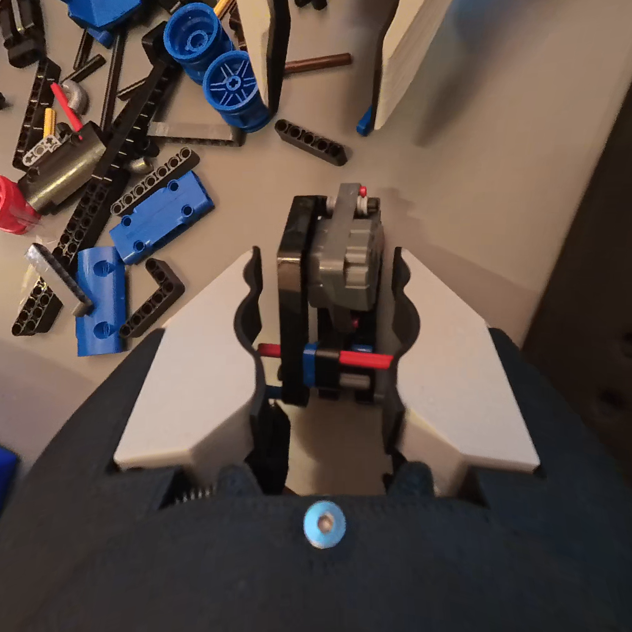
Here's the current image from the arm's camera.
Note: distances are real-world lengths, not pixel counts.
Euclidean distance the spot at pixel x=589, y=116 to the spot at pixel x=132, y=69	24.1cm
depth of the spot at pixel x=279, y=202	16.8cm
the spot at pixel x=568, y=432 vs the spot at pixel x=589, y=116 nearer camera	the spot at pixel x=568, y=432
